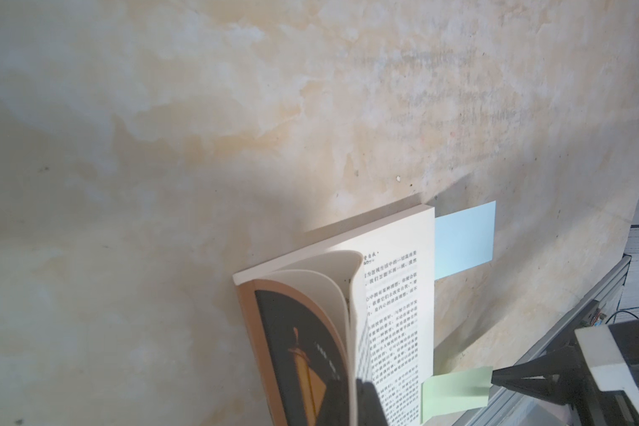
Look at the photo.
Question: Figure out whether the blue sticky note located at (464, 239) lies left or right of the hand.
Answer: It's right for the blue sticky note located at (464, 239).

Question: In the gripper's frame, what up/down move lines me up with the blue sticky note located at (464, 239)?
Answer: The up/down offset of the blue sticky note located at (464, 239) from the tool axis, in the gripper frame, is 0.041 meters down.

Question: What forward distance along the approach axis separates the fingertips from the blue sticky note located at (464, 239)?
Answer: The blue sticky note located at (464, 239): 0.161 meters.

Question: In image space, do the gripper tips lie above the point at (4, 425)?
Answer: Yes.

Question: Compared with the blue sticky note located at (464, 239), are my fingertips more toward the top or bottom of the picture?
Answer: The fingertips are nearer the bottom of the picture than the blue sticky note located at (464, 239).

